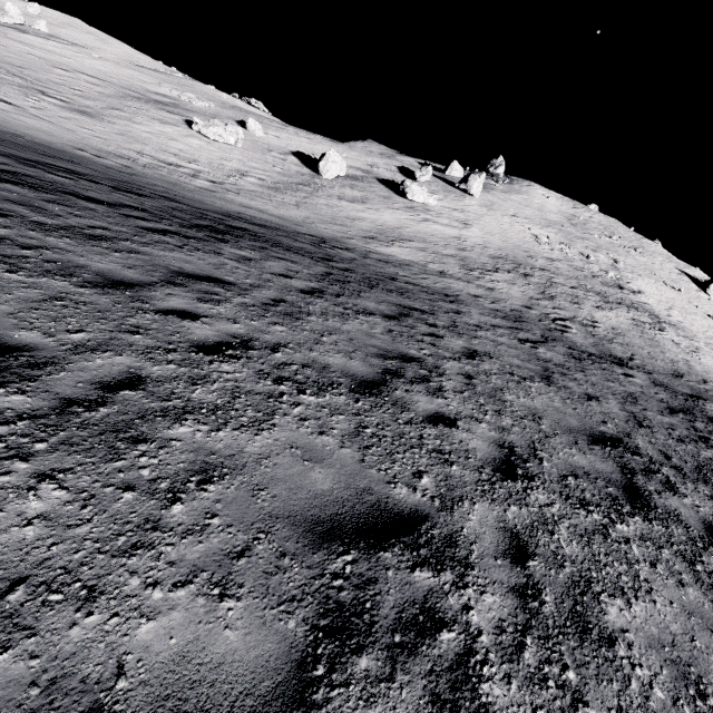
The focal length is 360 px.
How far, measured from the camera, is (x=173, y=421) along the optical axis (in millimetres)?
3297

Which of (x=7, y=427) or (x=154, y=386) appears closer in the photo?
(x=7, y=427)

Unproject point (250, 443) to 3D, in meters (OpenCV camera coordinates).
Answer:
(-1.01, 0.83, 3.39)

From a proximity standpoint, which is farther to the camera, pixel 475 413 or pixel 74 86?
pixel 74 86

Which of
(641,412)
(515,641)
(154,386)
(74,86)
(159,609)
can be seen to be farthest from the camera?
(74,86)

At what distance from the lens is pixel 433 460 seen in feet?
13.7

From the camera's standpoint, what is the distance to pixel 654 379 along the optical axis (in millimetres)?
13070

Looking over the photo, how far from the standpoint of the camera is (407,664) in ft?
7.14

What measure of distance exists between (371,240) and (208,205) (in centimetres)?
891

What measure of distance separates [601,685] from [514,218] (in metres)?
42.7

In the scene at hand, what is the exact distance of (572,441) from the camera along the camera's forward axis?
607cm

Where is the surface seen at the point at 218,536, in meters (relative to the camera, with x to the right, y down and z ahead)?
(-0.96, 1.25, 2.48)

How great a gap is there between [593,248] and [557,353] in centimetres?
3816

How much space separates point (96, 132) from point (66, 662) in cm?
2815

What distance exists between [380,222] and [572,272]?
55.9ft

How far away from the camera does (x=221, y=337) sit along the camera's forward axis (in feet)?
16.6

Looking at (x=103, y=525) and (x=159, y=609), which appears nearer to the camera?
(x=159, y=609)

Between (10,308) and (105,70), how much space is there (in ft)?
144

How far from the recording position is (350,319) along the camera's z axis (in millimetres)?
7820

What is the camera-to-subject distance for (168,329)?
4750 millimetres

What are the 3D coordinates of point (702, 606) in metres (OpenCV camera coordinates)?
(3.46, 2.50, 3.56)

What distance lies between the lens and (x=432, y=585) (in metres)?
2.72

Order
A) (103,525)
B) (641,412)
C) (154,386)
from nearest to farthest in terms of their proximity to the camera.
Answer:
(103,525), (154,386), (641,412)
